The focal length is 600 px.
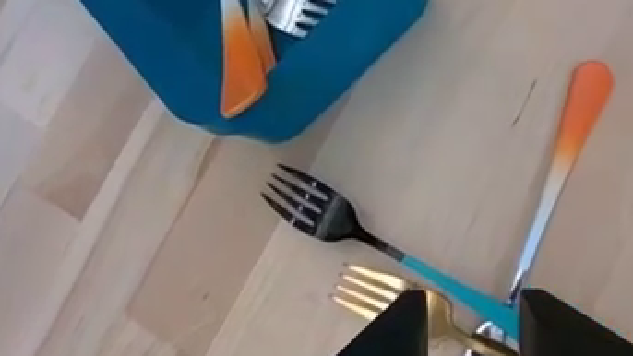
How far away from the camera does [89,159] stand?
0.327m

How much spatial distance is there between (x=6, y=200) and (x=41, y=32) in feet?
0.304

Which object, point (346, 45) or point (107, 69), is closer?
point (346, 45)

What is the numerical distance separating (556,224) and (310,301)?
0.114 m

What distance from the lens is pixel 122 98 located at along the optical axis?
1.077 ft

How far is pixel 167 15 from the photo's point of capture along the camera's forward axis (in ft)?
1.063

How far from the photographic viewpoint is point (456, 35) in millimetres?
274

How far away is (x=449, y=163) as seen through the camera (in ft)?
0.863

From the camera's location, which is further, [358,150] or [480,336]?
[358,150]

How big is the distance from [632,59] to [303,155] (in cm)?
15.4

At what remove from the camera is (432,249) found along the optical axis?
0.844ft

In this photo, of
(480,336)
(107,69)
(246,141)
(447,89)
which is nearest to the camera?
(480,336)

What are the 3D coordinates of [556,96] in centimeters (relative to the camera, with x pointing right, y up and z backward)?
(10.6, 3.6, -25.3)

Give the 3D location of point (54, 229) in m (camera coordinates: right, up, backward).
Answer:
(-0.130, -0.027, -0.324)

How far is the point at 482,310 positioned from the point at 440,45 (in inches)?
4.85

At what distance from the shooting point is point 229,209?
294 mm

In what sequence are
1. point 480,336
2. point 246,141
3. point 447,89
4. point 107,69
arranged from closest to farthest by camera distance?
point 480,336
point 447,89
point 246,141
point 107,69

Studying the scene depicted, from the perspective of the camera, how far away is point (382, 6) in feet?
0.806

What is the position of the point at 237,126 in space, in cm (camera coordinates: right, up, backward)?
(-3.0, 2.0, -24.4)

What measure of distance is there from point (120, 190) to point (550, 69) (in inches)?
8.51

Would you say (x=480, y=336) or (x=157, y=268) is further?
(x=157, y=268)

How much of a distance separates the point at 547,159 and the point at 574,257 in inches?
1.73

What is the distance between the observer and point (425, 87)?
0.274 m
